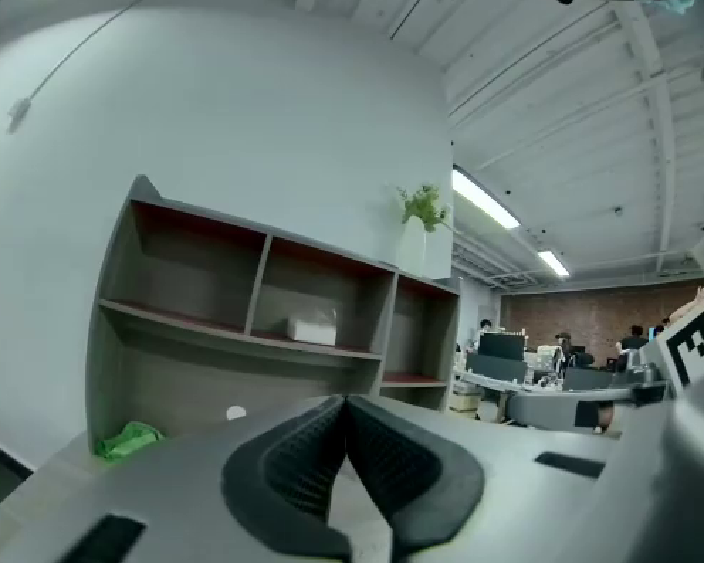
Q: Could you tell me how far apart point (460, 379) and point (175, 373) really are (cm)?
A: 333.9cm
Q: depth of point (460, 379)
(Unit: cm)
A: About 276.7cm from the camera.
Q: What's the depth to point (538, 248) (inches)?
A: I'd estimate 122.1in.
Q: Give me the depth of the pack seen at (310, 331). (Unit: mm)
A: Somewhere near 453mm.
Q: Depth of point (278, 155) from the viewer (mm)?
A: Around 569mm.
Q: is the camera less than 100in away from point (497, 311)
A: no
